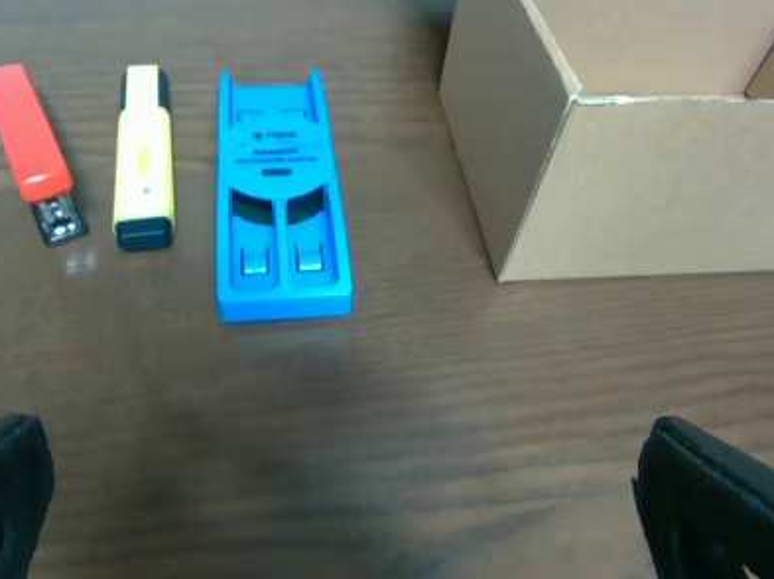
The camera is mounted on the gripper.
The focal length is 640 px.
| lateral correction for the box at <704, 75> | right |
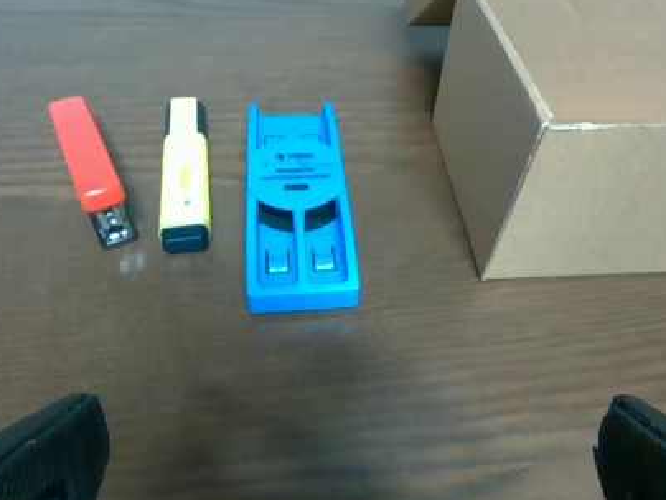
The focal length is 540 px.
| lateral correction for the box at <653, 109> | right |
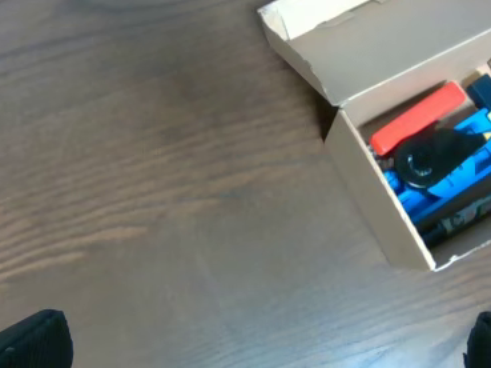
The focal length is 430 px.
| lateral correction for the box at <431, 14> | right |
